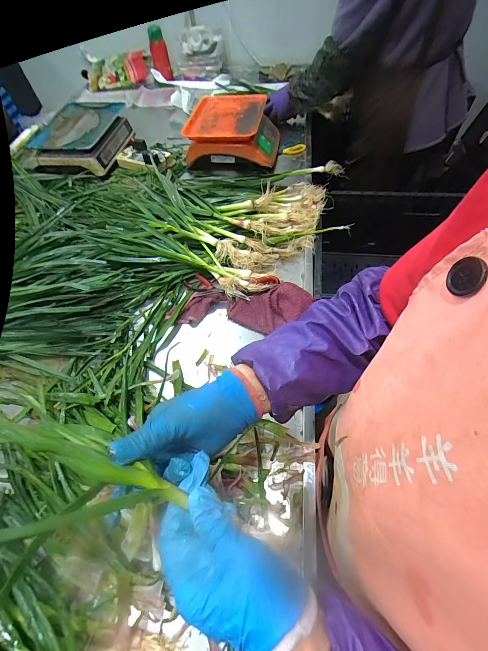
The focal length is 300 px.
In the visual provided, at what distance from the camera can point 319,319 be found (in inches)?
13.47

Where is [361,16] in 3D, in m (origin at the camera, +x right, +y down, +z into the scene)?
(0.269, -0.705, 0.687)

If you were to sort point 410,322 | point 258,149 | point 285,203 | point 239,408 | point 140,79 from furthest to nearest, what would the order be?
point 140,79
point 258,149
point 285,203
point 239,408
point 410,322

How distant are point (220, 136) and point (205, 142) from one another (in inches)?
1.84

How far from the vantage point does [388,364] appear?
250 mm

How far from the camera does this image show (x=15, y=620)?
36.3cm

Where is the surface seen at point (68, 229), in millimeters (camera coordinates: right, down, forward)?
(-481, -264, 829)

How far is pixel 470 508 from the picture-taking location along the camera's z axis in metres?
0.150

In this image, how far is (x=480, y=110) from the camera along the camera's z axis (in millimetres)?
1560

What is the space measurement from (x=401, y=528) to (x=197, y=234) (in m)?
0.662

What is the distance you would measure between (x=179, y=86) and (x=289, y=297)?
1139 millimetres

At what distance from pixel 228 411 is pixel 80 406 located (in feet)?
1.145

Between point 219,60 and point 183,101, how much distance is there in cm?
25.3

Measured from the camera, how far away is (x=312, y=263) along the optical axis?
0.712 meters

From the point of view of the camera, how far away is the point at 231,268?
694mm

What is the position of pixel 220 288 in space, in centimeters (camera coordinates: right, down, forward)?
(-5.4, -8.4, 68.0)

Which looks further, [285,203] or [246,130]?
[246,130]

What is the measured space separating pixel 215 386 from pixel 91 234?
0.652m

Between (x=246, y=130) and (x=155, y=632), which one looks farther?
(x=246, y=130)

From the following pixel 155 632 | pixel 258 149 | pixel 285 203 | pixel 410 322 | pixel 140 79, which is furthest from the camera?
pixel 140 79

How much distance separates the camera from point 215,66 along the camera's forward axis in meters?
1.238

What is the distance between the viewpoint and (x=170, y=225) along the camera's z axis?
29.02 inches
